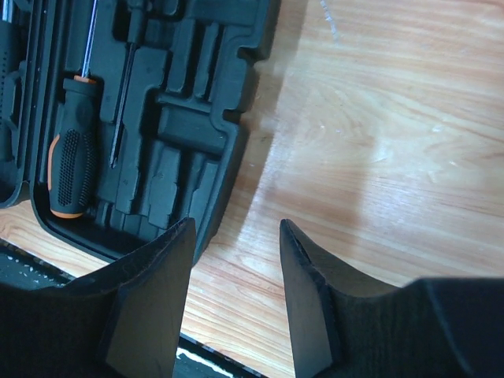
- is the tool case at column 193, row 83 more right than the gripper fingers
- No
- Depth to the tool case at column 193, row 83, please. Reply in plain English.
- The scene depth at the tool case at column 193, row 83 is 18.4 cm.
- I'd like the distance from the camera to the small screwdriver at column 72, row 164. Reply in plain English.
- The estimated depth of the small screwdriver at column 72, row 164 from the camera is 20.4 cm.
- Need the left-right offset of the small screwdriver at column 72, row 164 wrt the fingertips. Reply in plain English.
- The horizontal offset in the image from the tool tip to the small screwdriver at column 72, row 164 is 11.2 cm left.
